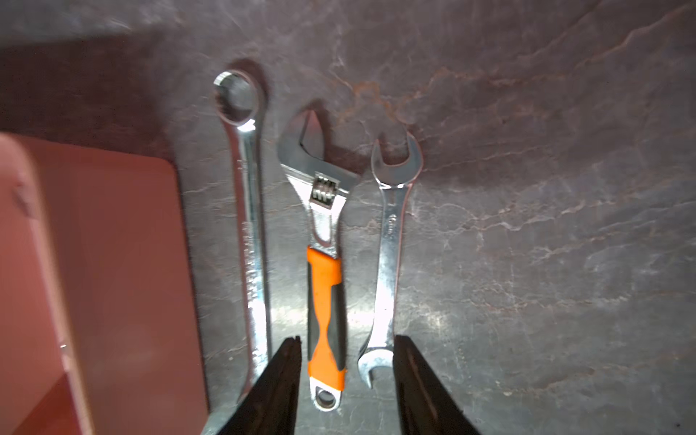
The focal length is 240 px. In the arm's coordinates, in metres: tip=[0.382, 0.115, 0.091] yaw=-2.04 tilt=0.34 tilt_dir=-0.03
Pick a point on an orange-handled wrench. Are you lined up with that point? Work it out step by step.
Orange-handled wrench: at (326, 293)
Spot straight below the gripper: (362, 268)
Offset right in the picture ~ -0.024 m
Offset up in the picture ~ -0.013 m
Picture right, in the arm's axes = (cos(yaw), sin(yaw)) = (cos(-2.04), sin(-2.04)) = (-0.452, -0.892)
Picture up, in the arm's axes = (-sin(yaw), cos(yaw)) = (0.892, -0.452)
Move = offset right * picture right + offset up * picture up = -0.024 * (-0.452, -0.892) + (-0.013) * (0.892, -0.452) = (-0.001, 0.027) m
Target = tip + move = (0.382, 0.115) + (-0.001, 0.027) = (0.381, 0.142) m
Distance to move = sqrt((-0.001)**2 + 0.027**2) = 0.027 m
Lined up (within 0.02 m)? 0.027 >= 0.02, so no
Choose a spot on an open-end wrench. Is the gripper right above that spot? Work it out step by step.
Open-end wrench: at (389, 244)
Spot straight below the gripper: (362, 268)
Offset right in the picture ~ 0.019 m
Offset up in the picture ~ 0.018 m
Picture right, in the arm's axes = (cos(yaw), sin(yaw)) = (cos(-2.04), sin(-2.04)) = (-0.452, -0.892)
Picture up, in the arm's axes = (-sin(yaw), cos(yaw)) = (0.892, -0.452)
Move = offset right * picture right + offset up * picture up = 0.019 * (-0.452, -0.892) + 0.018 * (0.892, -0.452) = (0.007, -0.025) m
Target = tip + move = (0.382, 0.115) + (0.007, -0.025) = (0.389, 0.090) m
Distance to move = sqrt(0.007**2 + (-0.025)**2) = 0.026 m
Lined up (within 0.02 m)? 0.026 >= 0.02, so no
